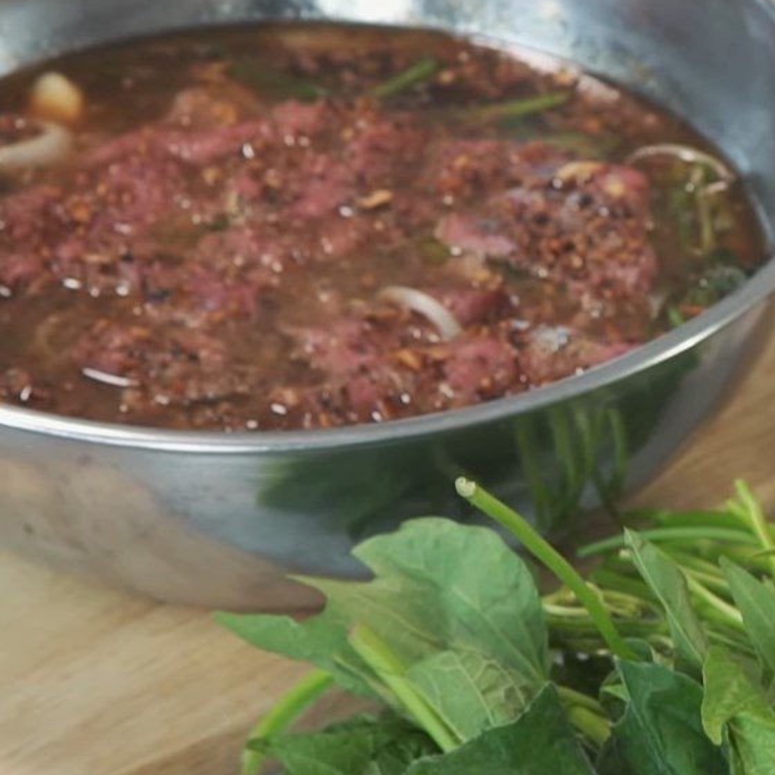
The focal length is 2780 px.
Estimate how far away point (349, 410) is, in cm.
68.9
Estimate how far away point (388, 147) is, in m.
0.799
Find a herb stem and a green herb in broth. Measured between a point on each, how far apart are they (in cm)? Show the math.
Herb stem: at (548, 561), depth: about 56.1 cm
Green herb in broth: at (519, 107), depth: about 83.5 cm
Offset in the image plane: about 12.2 cm
Depth offset = 83.5 - 56.1 = 27.4 cm
Distance = sqrt(offset in the image plane^2 + depth offset^2) = sqrt(12.2^2 + 27.4^2) = 30.0 cm
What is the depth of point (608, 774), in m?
0.551
